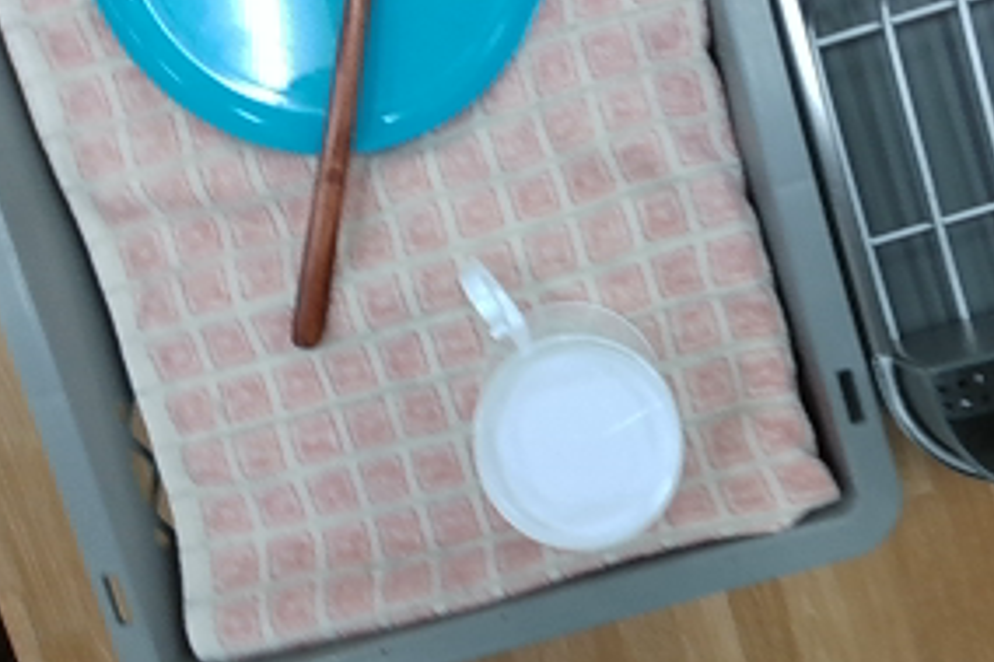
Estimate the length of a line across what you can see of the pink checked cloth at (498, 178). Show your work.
True size ≈ 24.9 cm
Endpoints: (101, 284), (727, 118)
Apparent size = √((727 - 101)² + (284 - 118)²) = 648 px
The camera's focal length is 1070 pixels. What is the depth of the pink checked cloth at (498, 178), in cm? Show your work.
Depth = focal length · true size / apparent size = 1070 · 24.9 / 648 = 41.1 cm
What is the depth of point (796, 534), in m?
0.39
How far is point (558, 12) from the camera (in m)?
0.40
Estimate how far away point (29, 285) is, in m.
0.40
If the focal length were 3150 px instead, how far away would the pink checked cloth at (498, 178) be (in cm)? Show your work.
Depth = focal length · true size / apparent size = 3150 · 24.9 / 648 = 121.0 cm
